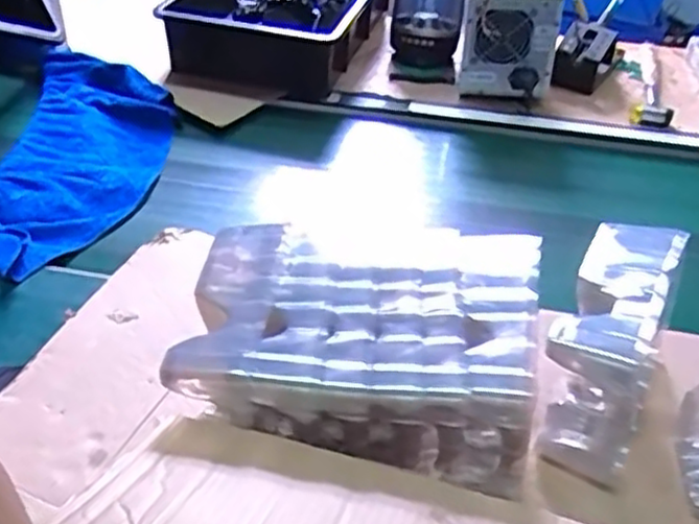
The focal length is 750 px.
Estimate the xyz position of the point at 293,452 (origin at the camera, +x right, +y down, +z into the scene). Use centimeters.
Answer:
(-3.8, 12.9, 50.7)

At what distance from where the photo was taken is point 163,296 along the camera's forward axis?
2.361ft

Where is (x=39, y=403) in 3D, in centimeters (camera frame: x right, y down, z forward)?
(-26.1, 11.9, 62.5)

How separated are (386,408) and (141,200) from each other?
454 mm

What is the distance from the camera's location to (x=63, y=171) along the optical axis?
84.5cm

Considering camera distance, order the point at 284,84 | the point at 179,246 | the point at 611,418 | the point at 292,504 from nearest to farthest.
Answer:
the point at 292,504 < the point at 611,418 < the point at 179,246 < the point at 284,84

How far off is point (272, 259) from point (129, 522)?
23.2 cm

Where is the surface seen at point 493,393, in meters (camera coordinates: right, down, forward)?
(0.095, 0.086, 0.495)

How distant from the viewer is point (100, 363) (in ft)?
2.148

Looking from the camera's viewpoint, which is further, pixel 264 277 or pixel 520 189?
pixel 520 189

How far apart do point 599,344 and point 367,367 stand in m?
0.164

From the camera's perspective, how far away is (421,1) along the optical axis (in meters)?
1.015

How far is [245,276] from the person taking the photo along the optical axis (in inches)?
22.87

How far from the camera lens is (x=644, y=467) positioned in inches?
24.00

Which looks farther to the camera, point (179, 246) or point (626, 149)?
point (626, 149)

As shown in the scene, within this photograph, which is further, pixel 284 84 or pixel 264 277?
pixel 284 84

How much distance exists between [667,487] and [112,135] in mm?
710

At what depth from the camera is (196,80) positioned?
99.1 centimetres

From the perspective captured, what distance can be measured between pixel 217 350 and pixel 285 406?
0.200 feet

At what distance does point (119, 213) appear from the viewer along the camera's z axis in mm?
825

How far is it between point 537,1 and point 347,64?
255mm

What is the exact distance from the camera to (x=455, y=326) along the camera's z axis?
532 mm

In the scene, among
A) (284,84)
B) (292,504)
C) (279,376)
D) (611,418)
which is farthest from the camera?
(284,84)
